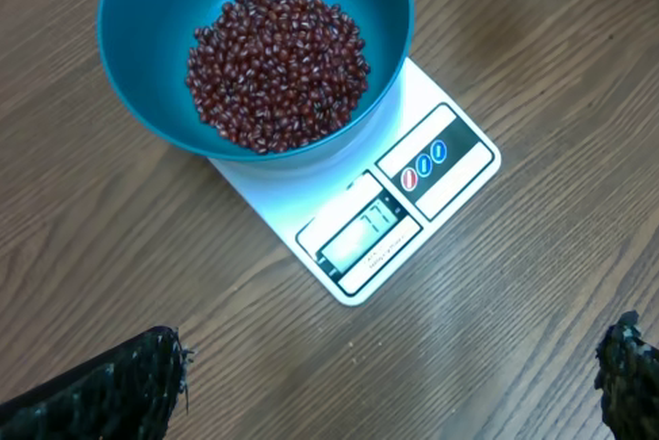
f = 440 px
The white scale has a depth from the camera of 12 in.
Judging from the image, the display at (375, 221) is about 2 in long.
